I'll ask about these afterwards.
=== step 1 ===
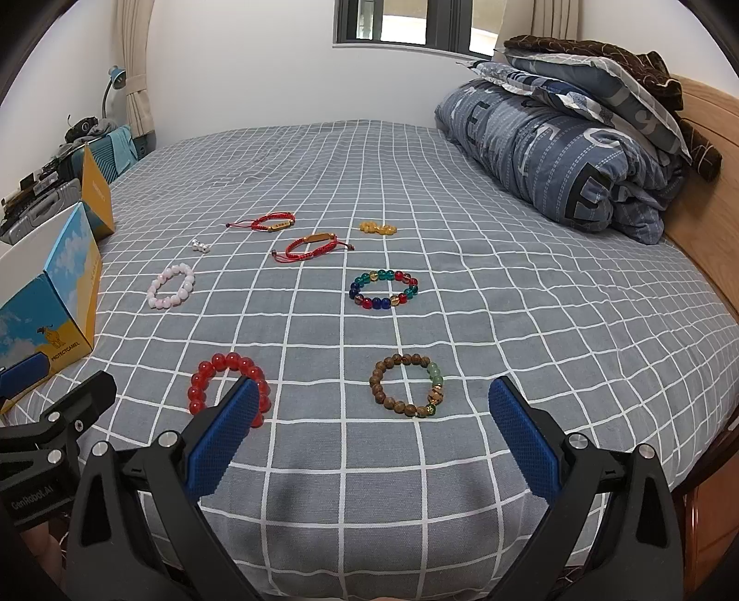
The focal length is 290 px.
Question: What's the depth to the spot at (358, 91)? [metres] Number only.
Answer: 0.975

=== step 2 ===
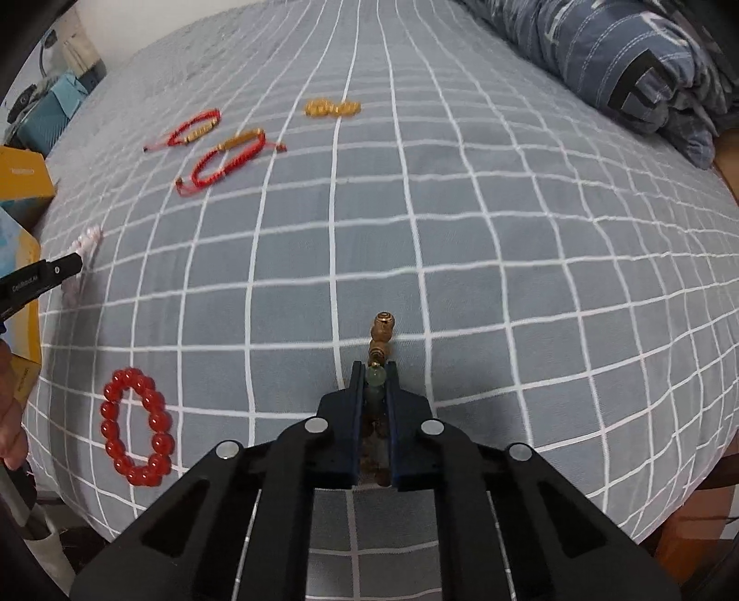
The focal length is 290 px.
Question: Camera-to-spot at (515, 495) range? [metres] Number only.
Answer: 0.053

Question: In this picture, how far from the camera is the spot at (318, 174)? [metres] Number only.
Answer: 0.186

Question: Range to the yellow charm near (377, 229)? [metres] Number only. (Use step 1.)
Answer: 0.403

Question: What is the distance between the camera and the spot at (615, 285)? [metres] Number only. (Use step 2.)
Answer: 0.147

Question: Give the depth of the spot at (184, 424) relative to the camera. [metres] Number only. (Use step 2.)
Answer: 0.125

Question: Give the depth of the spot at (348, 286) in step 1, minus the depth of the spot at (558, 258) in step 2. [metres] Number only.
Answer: 0.144

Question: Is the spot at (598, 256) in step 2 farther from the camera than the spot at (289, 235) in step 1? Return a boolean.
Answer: false

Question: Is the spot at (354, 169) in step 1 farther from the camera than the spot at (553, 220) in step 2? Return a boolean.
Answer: true

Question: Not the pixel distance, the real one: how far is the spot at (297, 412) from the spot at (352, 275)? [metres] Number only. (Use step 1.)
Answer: 0.170

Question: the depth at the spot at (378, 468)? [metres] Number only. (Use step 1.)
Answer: 0.157

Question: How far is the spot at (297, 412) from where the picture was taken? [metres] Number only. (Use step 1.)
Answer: 0.187

